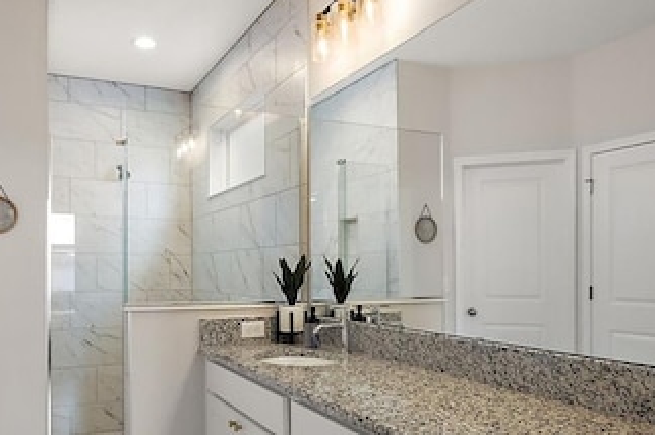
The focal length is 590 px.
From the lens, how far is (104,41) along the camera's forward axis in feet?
12.4

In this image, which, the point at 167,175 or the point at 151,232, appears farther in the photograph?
the point at 167,175

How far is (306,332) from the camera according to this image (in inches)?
98.8

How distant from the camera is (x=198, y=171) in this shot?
3.65 meters

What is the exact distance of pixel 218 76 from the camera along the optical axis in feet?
13.6

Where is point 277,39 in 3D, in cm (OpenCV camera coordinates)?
(-28, -95, 323)

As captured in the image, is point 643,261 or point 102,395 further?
point 102,395

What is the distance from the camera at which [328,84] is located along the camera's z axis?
8.94 feet

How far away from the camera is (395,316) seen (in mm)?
2178

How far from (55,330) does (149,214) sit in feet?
5.14

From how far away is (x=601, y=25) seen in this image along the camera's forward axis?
4.83 ft

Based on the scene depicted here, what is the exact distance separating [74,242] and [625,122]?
9.83ft

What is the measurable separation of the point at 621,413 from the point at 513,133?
0.78 metres

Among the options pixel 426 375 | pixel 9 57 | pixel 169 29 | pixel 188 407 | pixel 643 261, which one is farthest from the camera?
pixel 169 29

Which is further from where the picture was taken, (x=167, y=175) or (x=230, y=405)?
(x=167, y=175)

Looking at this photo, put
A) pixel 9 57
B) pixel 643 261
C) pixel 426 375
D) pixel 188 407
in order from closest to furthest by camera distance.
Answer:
pixel 643 261, pixel 426 375, pixel 188 407, pixel 9 57

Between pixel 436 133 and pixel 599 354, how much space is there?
89cm

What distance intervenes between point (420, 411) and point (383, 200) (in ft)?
3.68

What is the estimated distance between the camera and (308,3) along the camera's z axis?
298 centimetres

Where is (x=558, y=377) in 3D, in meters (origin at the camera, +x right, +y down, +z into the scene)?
(0.57, 0.40, 1.47)

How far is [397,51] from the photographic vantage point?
2219 millimetres

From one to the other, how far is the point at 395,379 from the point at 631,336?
670mm

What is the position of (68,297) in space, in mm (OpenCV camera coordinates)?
(-1768, 551, 3841)
